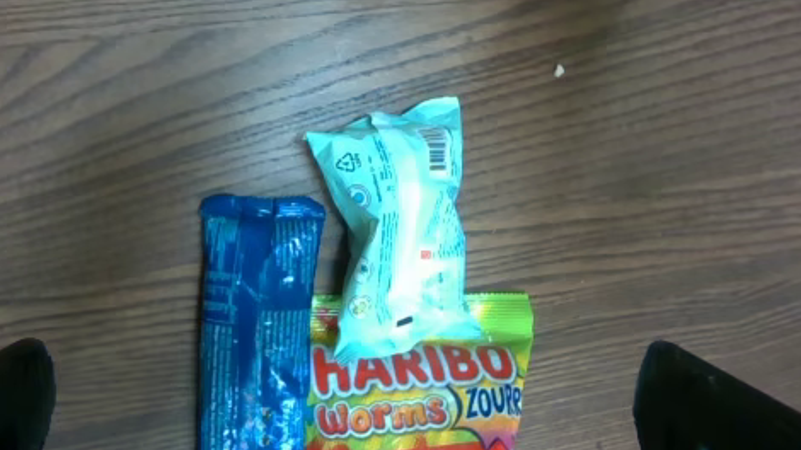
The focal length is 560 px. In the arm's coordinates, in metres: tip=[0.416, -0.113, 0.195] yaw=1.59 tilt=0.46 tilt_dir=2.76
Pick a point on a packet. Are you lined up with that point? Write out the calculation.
Packet: at (263, 232)
Where the gripper would land: (264, 233)
Error right in the picture: about -0.001 m
Error up in the picture: about 0.000 m
Picture right, in the arm's axes = (cos(yaw), sin(yaw)) = (cos(1.59), sin(1.59)) = (-0.019, 1.000)
Picture up, in the arm's axes = (-sin(yaw), cos(yaw)) = (-1.000, -0.019)
Move = error right * picture right + error up * picture up = -0.001 * (-0.019, 1.000) + 0.000 * (-1.000, -0.019) = (0.000, -0.001) m
Goal = tip + move = (0.416, -0.113) + (0.000, -0.001) = (0.416, -0.114) m
Length of the move = sqrt(0.000^2 + (-0.001)^2) = 0.001 m
Lined up (within 0.02 m)? 0.001 < 0.02, so yes
